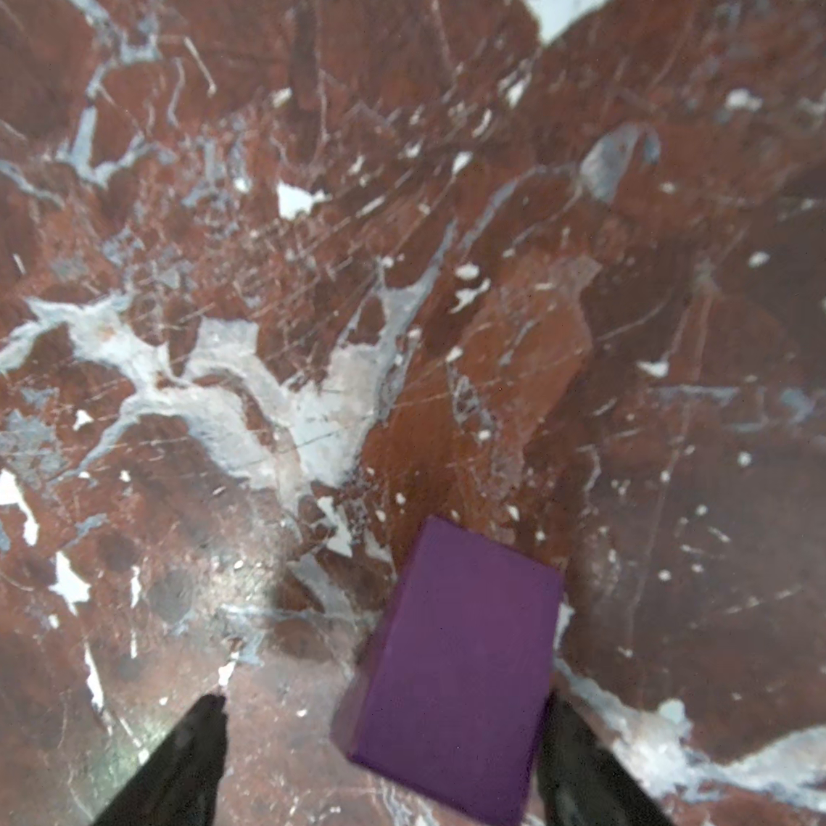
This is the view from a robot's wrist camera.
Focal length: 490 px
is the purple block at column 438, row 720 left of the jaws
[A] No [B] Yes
A
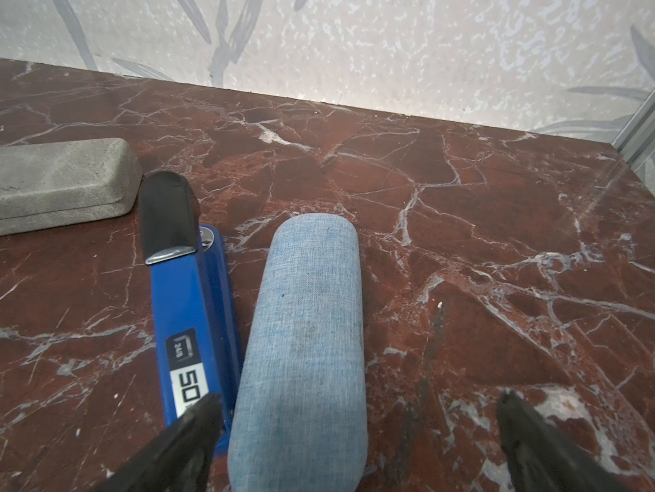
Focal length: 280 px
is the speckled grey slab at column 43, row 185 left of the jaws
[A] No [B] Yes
B
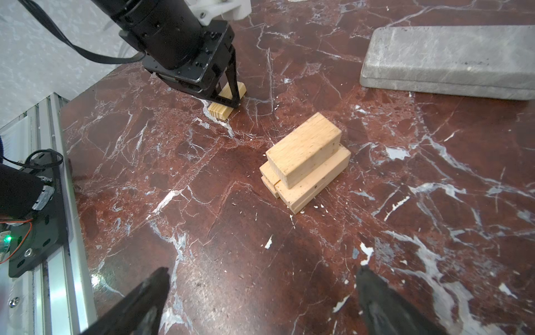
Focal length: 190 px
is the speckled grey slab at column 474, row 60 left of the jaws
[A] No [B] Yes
A
